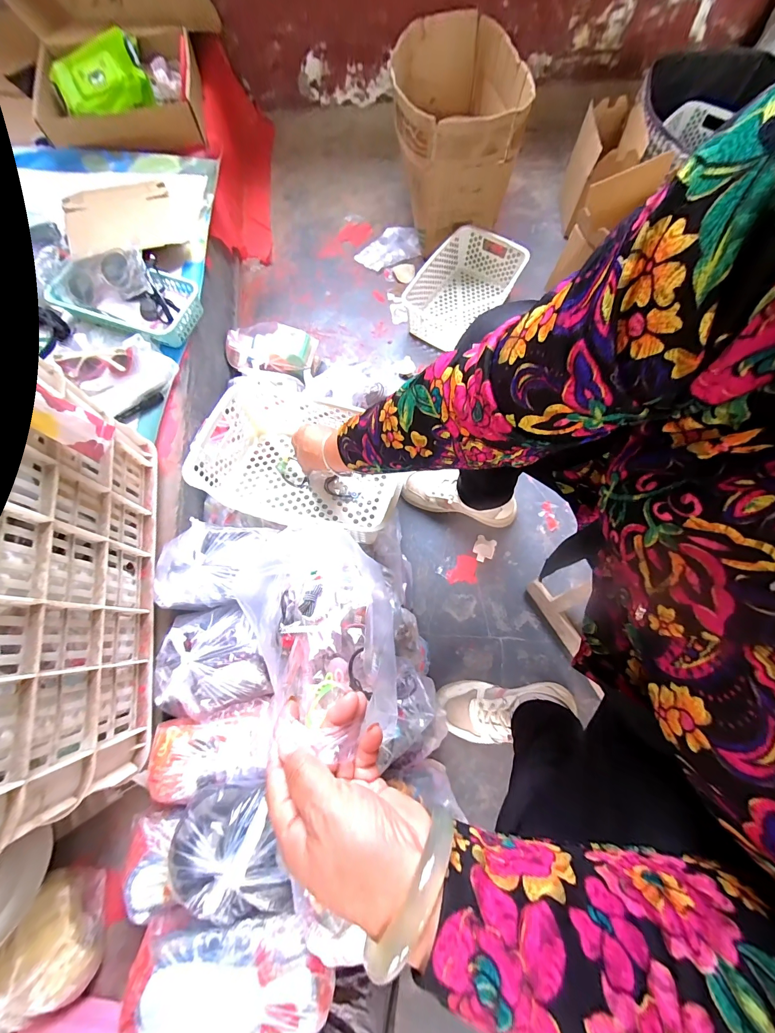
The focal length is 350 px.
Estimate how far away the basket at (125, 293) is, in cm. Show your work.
Endpoints: (60, 268), (201, 315)
Real span ~ 27.2 cm
Apparent span = sqrt((201 - 60)**2 + (315 - 268)**2) = 149 px
Distance = focal length * real span / apparent span = 350 * 27.2 / 149 = 63.9 cm
